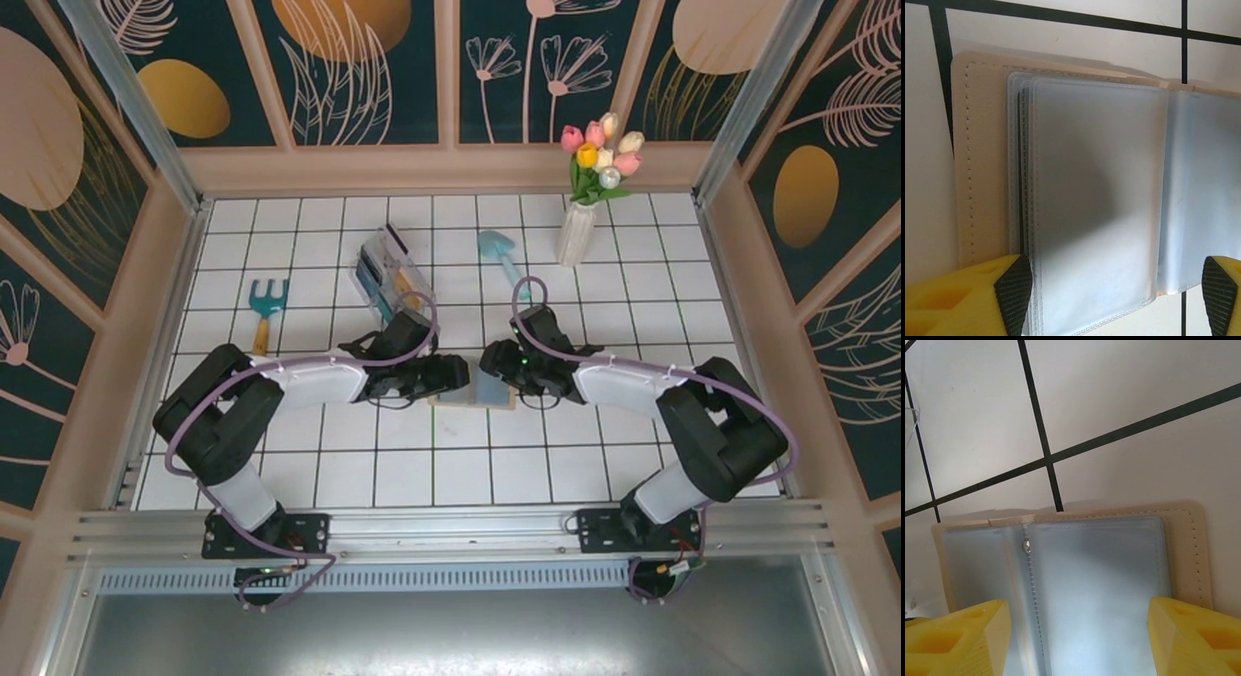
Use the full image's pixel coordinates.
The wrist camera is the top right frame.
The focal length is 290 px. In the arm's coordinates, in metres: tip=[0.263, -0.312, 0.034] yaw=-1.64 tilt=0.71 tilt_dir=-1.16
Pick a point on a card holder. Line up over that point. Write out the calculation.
Card holder: pixel (981, 171)
Where the gripper would land: (1086, 248)
Gap right in the picture ~ -0.034 m
Gap up in the picture ~ 0.032 m
Picture right, in the arm's axes = (cos(yaw), sin(yaw)) = (cos(-1.64), sin(-1.64)) = (-0.069, -0.998)
Picture up, in the arm's axes = (-sin(yaw), cos(yaw)) = (0.998, -0.069)
Move = gap right * picture right + gap up * picture up = -0.034 * (-0.069, -0.998) + 0.032 * (0.998, -0.069) = (0.034, 0.032) m
Goal = tip + move = (0.263, -0.312) + (0.034, 0.032) = (0.297, -0.280) m
Length of the move = sqrt(0.034**2 + 0.032**2) = 0.047 m
Lined up already (within 0.02 m)? 0.047 >= 0.02, so no
